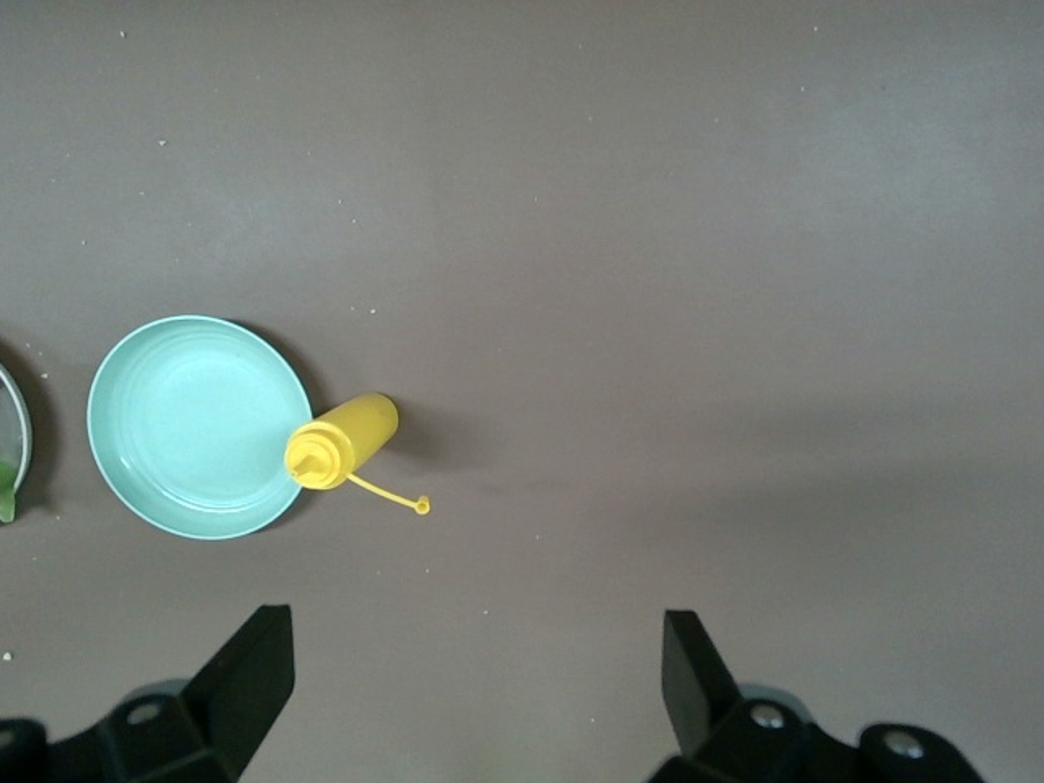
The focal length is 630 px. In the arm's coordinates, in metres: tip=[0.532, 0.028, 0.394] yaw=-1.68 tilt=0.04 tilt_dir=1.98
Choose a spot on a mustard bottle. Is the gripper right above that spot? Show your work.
Mustard bottle: pixel (343, 439)
Spot straight below the gripper: (524, 401)
Error right in the picture ≈ -0.117 m
Error up in the picture ≈ -0.005 m
Picture right, in the arm's axes = (cos(yaw), sin(yaw)) = (cos(-1.68), sin(-1.68)) = (-0.109, -0.994)
Picture up, in the arm's axes = (-sin(yaw), cos(yaw)) = (0.994, -0.109)
Move = error right × picture right + error up × picture up = -0.117 × (-0.109, -0.994) + (-0.005) × (0.994, -0.109) = (0.008, 0.117) m
New position = tip + move = (0.532, 0.028) + (0.008, 0.117) = (0.540, 0.145) m
Distance to move = √(0.008² + 0.117²) = 0.117 m
Lined up (within 0.02 m)? 0.117 ≥ 0.02, so no
